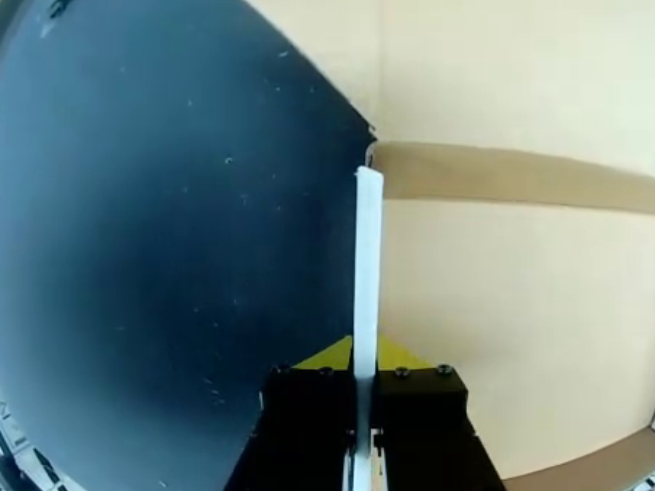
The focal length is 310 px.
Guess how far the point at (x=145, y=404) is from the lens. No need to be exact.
Depth: 129 mm.
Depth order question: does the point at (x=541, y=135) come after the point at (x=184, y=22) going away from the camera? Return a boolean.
False
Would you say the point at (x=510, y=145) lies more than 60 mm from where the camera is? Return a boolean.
True
